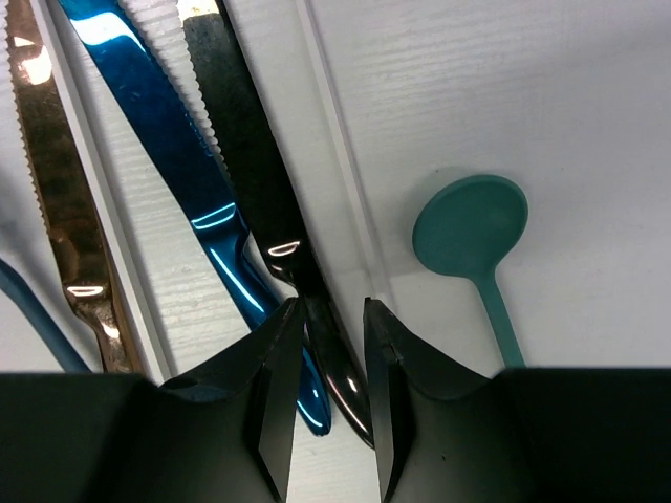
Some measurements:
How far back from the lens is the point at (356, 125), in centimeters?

~14.0 centimeters

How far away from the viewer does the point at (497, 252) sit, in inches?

~5.8 inches

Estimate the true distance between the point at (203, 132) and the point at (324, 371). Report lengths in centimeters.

~10.7 centimeters

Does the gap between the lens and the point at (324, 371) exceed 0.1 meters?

yes

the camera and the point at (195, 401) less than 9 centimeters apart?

yes

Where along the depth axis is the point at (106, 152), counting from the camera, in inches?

~5.5 inches

